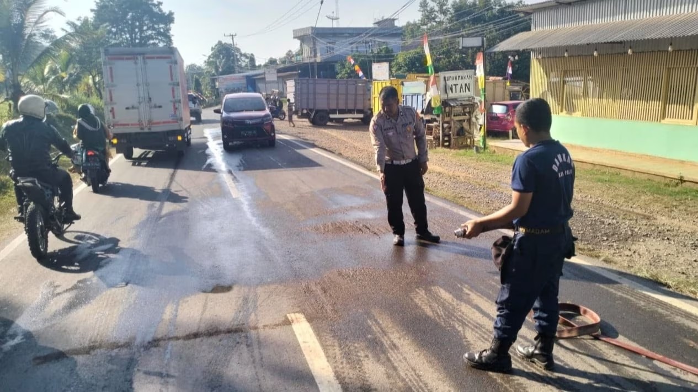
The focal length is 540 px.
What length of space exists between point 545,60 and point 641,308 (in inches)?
530

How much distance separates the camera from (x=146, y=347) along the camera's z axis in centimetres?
413

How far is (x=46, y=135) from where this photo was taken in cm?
688

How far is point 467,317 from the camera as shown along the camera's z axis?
4.53 m

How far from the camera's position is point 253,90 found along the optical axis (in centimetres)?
6144

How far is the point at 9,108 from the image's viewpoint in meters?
20.2

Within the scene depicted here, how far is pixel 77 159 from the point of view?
28.6ft

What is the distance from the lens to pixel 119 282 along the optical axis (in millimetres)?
5656

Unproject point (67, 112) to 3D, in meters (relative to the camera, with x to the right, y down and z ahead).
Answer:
(-13.38, -3.95, 25.80)

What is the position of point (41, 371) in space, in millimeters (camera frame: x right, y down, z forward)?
(-2174, 1239, 3838)

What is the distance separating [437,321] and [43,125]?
557 centimetres

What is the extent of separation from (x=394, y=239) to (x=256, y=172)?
22.0 ft

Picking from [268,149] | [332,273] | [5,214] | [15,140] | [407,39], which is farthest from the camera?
[407,39]

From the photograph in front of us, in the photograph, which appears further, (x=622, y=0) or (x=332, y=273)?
(x=622, y=0)

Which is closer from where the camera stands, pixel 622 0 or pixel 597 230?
pixel 597 230

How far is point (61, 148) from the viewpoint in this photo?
7152 mm

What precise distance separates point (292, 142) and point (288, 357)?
16.0 meters

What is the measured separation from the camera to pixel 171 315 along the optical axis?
15.5 ft

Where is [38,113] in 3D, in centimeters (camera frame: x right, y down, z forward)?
(-394, -104, 691)

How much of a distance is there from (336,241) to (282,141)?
1347cm

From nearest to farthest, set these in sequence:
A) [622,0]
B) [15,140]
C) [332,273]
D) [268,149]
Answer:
[332,273], [15,140], [622,0], [268,149]

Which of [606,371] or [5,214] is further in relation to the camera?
[5,214]

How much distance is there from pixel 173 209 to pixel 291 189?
232 centimetres
